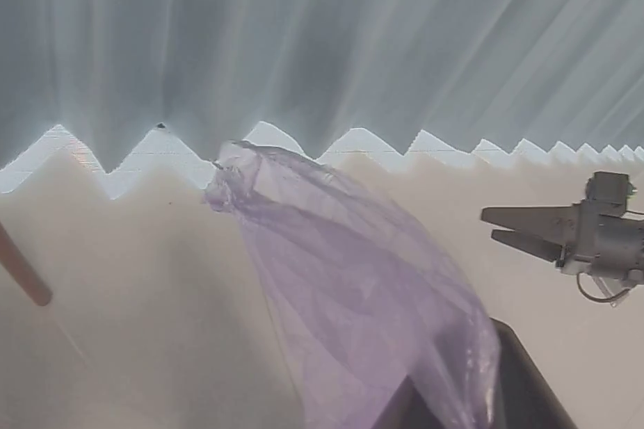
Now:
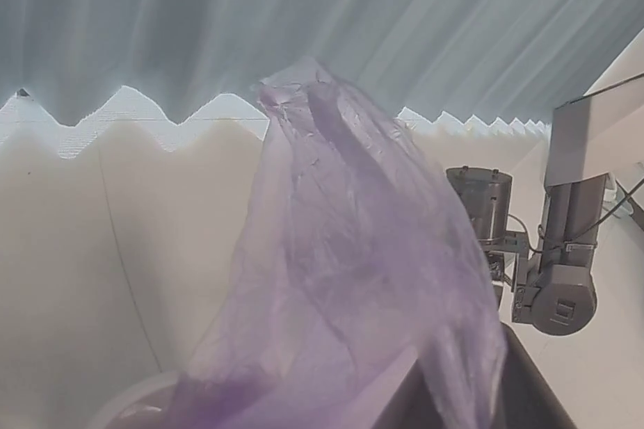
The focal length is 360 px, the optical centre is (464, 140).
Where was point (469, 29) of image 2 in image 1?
[589, 62]
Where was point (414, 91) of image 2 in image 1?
[534, 123]
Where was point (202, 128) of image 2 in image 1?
[337, 161]
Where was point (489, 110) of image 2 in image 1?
[602, 138]
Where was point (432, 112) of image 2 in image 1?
[548, 142]
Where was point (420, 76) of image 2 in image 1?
[539, 109]
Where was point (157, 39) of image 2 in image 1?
[296, 80]
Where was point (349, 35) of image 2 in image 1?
[476, 72]
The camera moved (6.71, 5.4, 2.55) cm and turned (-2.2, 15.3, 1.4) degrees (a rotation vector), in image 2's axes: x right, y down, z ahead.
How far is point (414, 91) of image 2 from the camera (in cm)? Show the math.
In image 1: (534, 123)
Lens distortion: small
Corrected for the turn = (534, 123) rotated by (2.2, -15.3, -1.4) degrees = (436, 109)
Shift in x = 436 - 414 = 22 px
Pixels from centre = 436 - 464 = -28 px
Depth = (focal length * move right - pixels from centre * move ahead) / shift = (360 * 6.71 - (-28) * 2.55) / 22 = (2415.6 - (-71.4)) / 22 = 2487 / 22 = 113.0 cm
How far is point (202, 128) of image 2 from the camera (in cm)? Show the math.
In image 1: (337, 161)
Lens distortion: too large to triangulate
Estimated depth ≈ 67.7 cm
